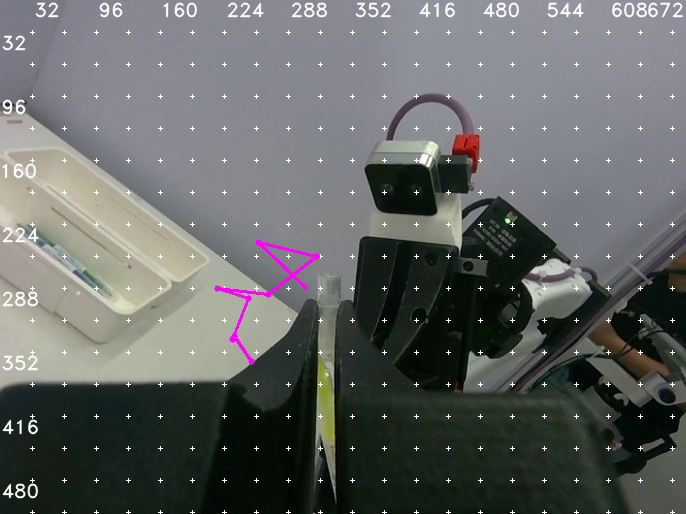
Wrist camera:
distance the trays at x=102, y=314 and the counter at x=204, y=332 About 158 millimeters.
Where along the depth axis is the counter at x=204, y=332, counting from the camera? About 576 millimeters.
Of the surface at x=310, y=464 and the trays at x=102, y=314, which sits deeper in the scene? The trays at x=102, y=314.
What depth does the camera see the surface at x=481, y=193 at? About 697 millimeters.
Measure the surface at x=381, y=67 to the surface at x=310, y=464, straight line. About 682 millimeters.
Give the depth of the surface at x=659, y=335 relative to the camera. About 720 millimeters.
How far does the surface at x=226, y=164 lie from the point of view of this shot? About 747 millimeters.
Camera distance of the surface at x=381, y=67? About 662 millimeters.
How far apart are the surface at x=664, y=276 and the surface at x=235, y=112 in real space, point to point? About 768 millimeters.
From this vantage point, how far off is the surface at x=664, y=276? About 678 millimeters.
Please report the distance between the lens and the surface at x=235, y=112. About 717 millimeters.
